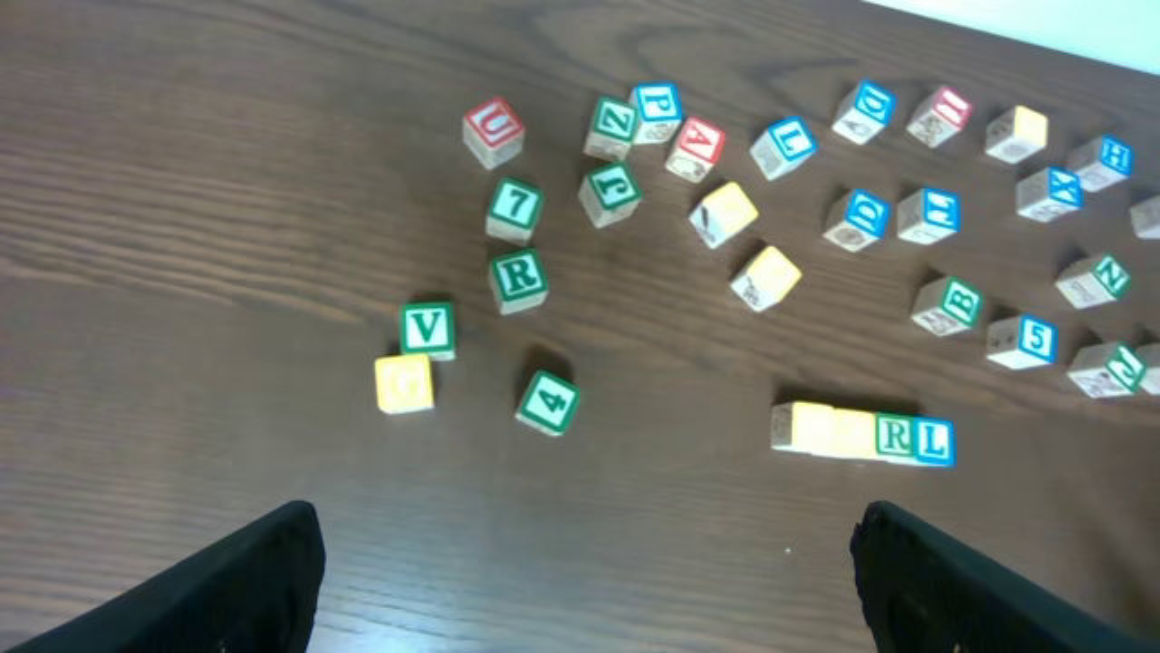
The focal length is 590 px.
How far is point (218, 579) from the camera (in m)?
0.070
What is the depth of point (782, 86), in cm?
47.9
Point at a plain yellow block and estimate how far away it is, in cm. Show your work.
Location: (401, 370)
Edges: (401, 357), (406, 413)
Apparent size = sqrt((406 - 401)^2 + (413 - 357)^2) = 56 px
Physical size: about 3.3 cm
Depth = focal length * physical size / apparent size = 590 * 3.3 / 56 = 34.8 cm
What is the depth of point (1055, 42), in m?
0.546
